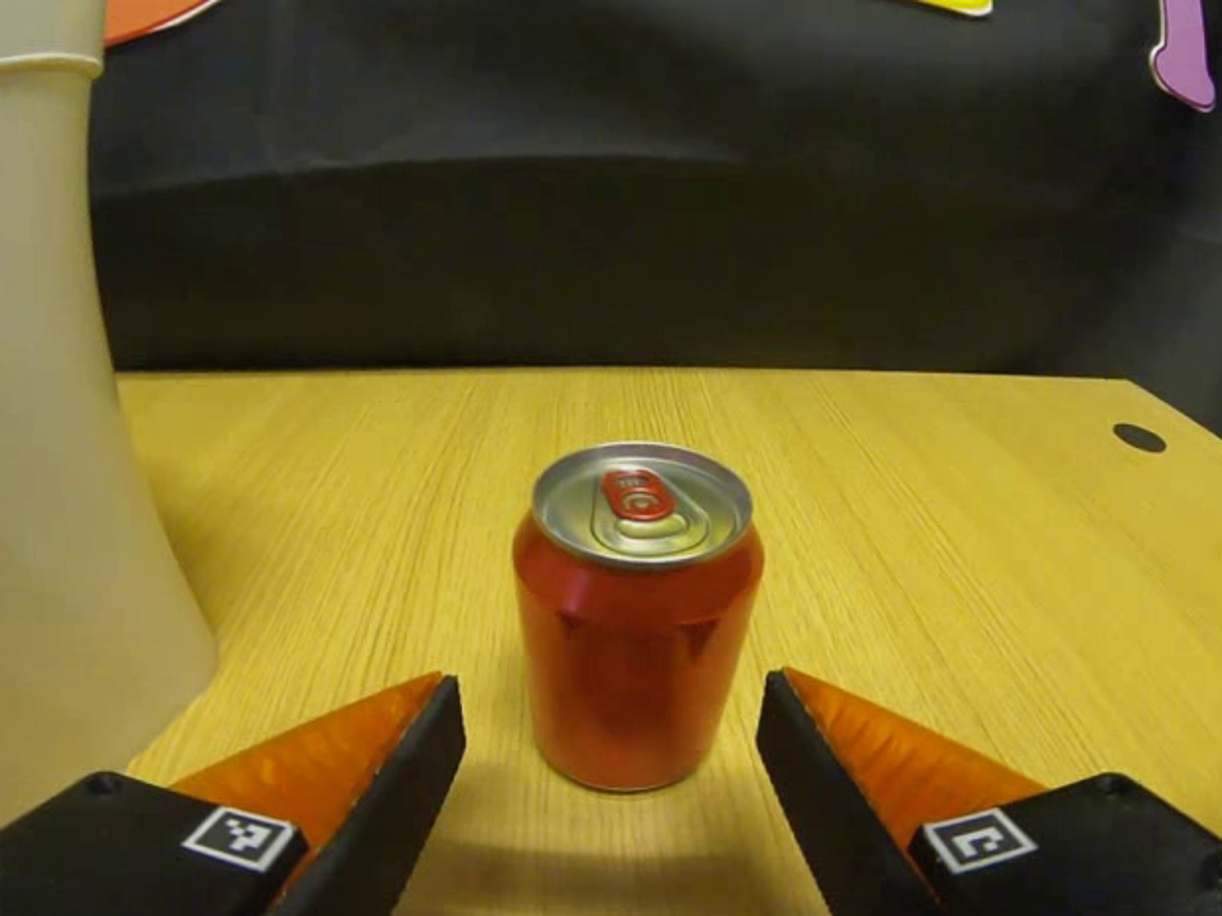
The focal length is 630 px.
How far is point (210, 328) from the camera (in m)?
0.419
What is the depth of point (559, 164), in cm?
37.0
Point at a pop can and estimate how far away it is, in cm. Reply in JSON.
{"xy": [638, 553], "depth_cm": 13.0}
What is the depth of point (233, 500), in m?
0.304
